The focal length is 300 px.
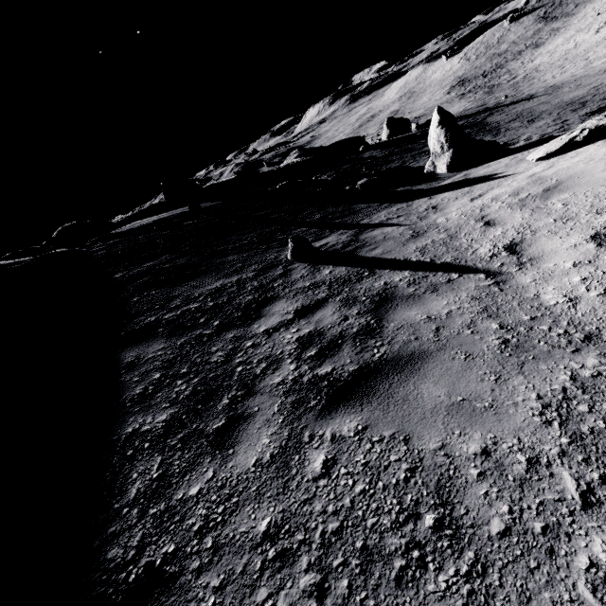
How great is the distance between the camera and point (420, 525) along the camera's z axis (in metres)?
1.89

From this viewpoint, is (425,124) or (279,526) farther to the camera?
(425,124)

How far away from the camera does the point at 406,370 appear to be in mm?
3111

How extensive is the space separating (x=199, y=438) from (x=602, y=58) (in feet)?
204

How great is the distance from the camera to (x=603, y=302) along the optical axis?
3.13 meters

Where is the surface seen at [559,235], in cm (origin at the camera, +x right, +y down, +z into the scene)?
(379, -100, 448)

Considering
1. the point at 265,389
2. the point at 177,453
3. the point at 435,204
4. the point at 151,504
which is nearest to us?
the point at 151,504

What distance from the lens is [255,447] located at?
9.02 ft

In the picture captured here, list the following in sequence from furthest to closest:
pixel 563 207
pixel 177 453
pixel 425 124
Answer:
1. pixel 425 124
2. pixel 563 207
3. pixel 177 453

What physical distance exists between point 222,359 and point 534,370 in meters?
3.50

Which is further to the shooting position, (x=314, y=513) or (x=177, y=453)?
(x=177, y=453)

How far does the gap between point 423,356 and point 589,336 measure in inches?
59.0

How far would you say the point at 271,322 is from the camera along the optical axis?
4793 mm

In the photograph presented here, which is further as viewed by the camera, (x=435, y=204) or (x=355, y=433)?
(x=435, y=204)

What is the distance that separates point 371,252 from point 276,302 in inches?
97.2

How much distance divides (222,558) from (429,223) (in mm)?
7253

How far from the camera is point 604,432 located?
2092mm

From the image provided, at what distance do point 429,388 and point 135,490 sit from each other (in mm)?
2763

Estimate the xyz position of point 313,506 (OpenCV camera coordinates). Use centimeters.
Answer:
(8, 145, 216)

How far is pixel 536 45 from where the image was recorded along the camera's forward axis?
74750 millimetres

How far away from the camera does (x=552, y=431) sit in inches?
86.2

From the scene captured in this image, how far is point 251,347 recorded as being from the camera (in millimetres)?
4266

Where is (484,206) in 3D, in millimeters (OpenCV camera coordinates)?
(3983, -2111, 6656)
